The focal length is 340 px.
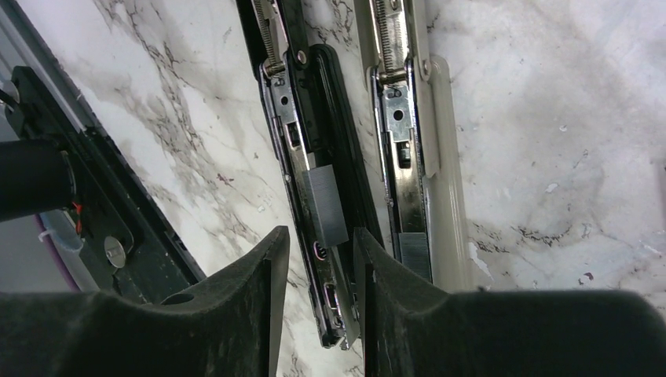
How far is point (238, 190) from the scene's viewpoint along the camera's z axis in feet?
0.721

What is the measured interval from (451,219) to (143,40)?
22.8cm

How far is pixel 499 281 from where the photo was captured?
6.11 inches

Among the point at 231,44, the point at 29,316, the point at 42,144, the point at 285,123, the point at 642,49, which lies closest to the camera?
the point at 29,316

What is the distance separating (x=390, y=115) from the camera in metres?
0.134

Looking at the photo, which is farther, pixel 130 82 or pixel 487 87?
pixel 130 82

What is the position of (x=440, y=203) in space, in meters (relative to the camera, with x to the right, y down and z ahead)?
(0.049, 0.006, 0.157)

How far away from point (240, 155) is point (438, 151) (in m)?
0.122

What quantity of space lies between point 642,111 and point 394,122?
86 mm

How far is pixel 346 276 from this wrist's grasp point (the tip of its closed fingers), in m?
0.033

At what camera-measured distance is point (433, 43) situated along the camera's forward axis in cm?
14.5

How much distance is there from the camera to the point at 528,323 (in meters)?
0.032

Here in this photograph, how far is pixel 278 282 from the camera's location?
0.393 feet

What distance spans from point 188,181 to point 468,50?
19.6 centimetres

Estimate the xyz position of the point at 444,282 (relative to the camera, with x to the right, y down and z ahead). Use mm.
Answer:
(53, 45, 165)

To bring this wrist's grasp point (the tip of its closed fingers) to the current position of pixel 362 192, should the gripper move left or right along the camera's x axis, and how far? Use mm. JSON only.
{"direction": "right", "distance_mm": 19}

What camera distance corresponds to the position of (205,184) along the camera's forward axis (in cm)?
23.4

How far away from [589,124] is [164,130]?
24.5 cm

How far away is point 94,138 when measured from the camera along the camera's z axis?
286mm

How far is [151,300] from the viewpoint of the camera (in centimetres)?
30.2

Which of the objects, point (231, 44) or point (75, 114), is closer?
point (231, 44)

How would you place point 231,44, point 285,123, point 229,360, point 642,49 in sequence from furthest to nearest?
point 231,44
point 285,123
point 642,49
point 229,360

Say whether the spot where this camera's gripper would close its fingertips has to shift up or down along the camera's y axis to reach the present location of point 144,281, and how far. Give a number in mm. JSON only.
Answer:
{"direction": "down", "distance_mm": 62}

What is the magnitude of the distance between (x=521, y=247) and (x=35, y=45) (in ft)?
1.320

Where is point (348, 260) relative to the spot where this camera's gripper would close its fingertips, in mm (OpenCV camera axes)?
(12, 16, 20)

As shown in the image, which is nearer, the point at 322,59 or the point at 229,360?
the point at 229,360

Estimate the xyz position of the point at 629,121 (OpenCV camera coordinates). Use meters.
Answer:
(0.105, -0.025, 0.120)
